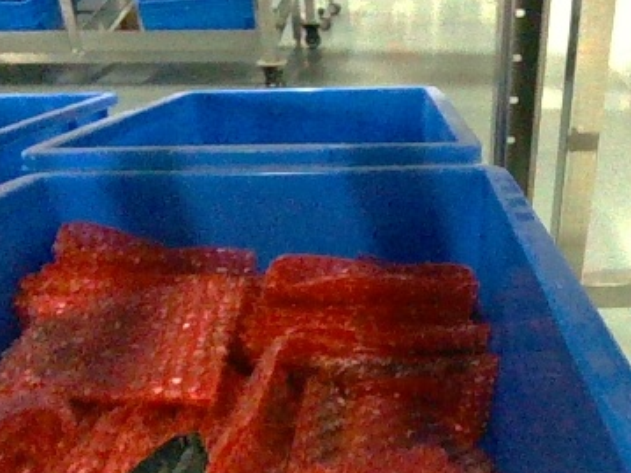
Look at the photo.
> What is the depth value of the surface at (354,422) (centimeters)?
The camera is 37.6 centimeters from the surface at (354,422).
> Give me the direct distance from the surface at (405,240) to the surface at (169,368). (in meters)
About 0.216 meters, straight-line.
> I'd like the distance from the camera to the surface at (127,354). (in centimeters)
Approximately 40.8 centimeters.
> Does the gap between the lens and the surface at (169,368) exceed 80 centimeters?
no
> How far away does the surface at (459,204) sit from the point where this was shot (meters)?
Approximately 0.519 meters.
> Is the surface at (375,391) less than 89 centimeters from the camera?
yes
